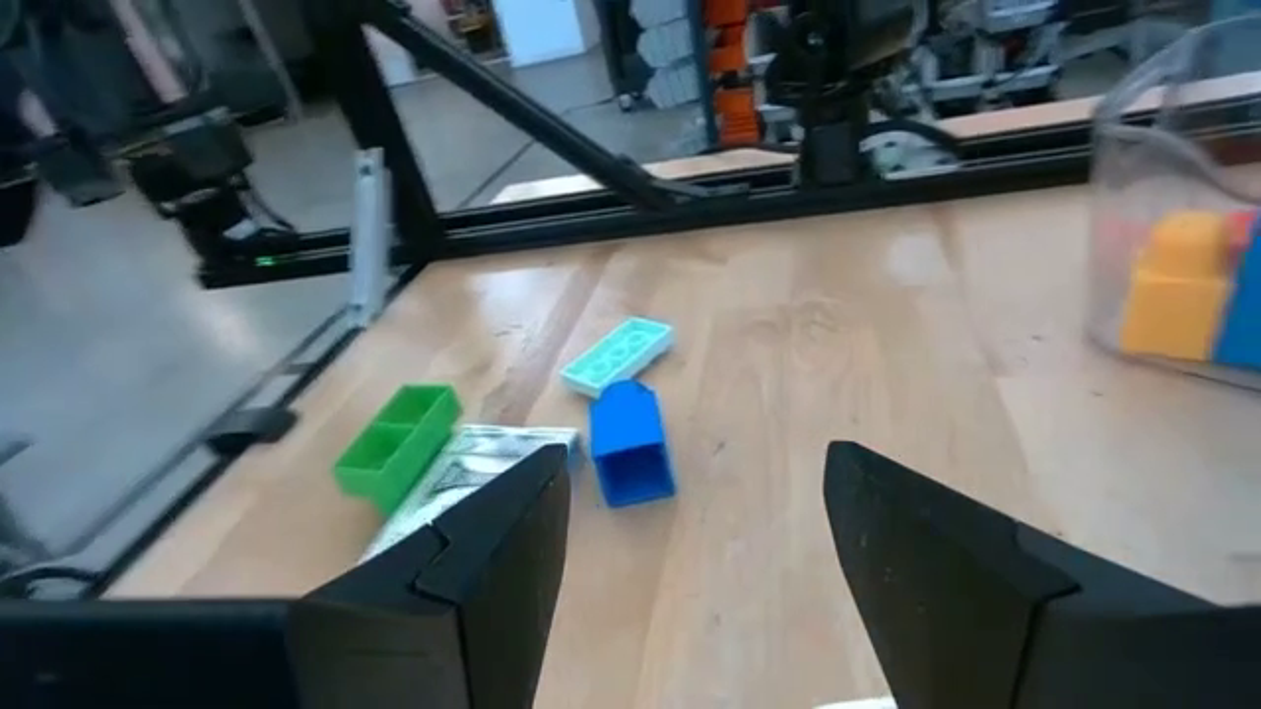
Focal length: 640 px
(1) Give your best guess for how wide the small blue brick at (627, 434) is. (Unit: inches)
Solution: roughly 1.2 inches
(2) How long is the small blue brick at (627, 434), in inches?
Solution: roughly 2.3 inches
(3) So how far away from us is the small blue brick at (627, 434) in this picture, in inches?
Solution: roughly 10.6 inches
